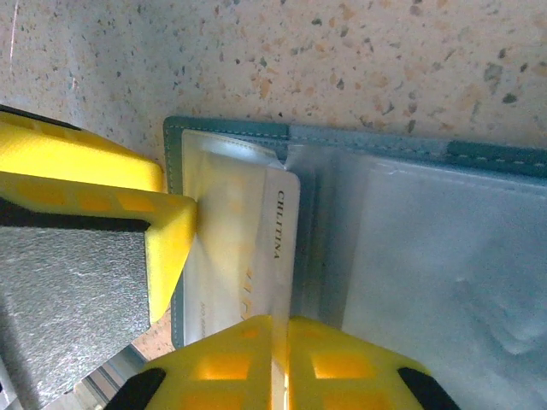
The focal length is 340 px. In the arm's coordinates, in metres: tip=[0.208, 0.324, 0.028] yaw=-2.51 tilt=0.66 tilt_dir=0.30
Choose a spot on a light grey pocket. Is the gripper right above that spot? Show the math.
Light grey pocket: pixel (224, 222)
Going straight down, the gripper lands at: (312, 304)
Gap right in the picture ≈ -0.031 m
Gap up in the picture ≈ 0.023 m
Picture right, in the arm's axes = (cos(yaw), sin(yaw)) = (cos(-2.51), sin(-2.51)) = (-0.807, -0.590)
Picture up, in the arm's axes = (-sin(yaw), cos(yaw)) = (0.590, -0.807)
Move = gap right × picture right + gap up × picture up = -0.031 × (-0.807, -0.590) + 0.023 × (0.590, -0.807) = (0.039, 0.000) m
Goal = tip + move = (0.208, 0.324) + (0.039, 0.000) = (0.247, 0.324) m
Length of the move = √(0.039² + 0.000²) = 0.039 m
Lined up (within 0.02 m)? 0.039 ≥ 0.02, so no
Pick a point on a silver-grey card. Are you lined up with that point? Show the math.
Silver-grey card: pixel (279, 243)
Going straight down, the gripper lands at: (312, 304)
Gap right in the picture ≈ -0.005 m
Gap up in the picture ≈ 0.024 m
Picture right, in the arm's axes = (cos(yaw), sin(yaw)) = (cos(-2.51), sin(-2.51)) = (-0.807, -0.590)
Picture up, in the arm's axes = (-sin(yaw), cos(yaw)) = (0.590, -0.807)
Move = gap right × picture right + gap up × picture up = -0.005 × (-0.807, -0.590) + 0.024 × (0.590, -0.807) = (0.018, -0.016) m
Goal = tip + move = (0.208, 0.324) + (0.018, -0.016) = (0.226, 0.308) m
Length of the move = √(0.018² + (-0.016)²) = 0.024 m
Lined up (within 0.02 m)? 0.024 ≥ 0.02, so no
